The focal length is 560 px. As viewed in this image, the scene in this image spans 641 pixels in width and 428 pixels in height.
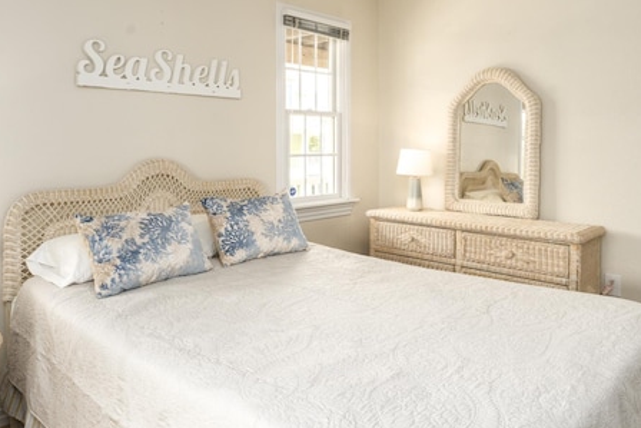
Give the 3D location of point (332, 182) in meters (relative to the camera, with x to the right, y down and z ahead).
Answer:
(0.09, -0.24, 4.33)

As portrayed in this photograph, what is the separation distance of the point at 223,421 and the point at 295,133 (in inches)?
115

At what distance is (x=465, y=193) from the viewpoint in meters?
4.15

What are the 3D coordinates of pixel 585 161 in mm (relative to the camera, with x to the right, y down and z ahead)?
(1633, -323, 3654)

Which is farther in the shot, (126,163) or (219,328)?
(126,163)

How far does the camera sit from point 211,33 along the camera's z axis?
3.32m

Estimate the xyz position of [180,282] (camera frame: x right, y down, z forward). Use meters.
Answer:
(-0.62, 0.30, 2.42)

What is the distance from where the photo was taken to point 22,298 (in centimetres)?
230

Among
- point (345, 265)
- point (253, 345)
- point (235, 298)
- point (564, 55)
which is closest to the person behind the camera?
point (253, 345)

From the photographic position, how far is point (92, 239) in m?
2.26

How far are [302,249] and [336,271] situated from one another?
1.44 feet

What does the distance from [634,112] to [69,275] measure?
3.22m

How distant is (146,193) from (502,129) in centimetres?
242

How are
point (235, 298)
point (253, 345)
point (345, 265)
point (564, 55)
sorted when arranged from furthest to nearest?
point (564, 55) > point (345, 265) > point (235, 298) > point (253, 345)

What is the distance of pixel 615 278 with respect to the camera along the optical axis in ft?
11.6

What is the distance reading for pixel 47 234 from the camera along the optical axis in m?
2.54

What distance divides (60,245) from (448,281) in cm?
173

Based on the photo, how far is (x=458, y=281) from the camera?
259 cm

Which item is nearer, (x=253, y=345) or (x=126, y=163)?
(x=253, y=345)

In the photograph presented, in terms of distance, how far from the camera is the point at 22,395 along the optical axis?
2.35 metres

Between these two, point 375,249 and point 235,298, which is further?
point 375,249

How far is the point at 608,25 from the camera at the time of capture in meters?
3.53

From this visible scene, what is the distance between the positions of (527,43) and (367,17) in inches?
48.4
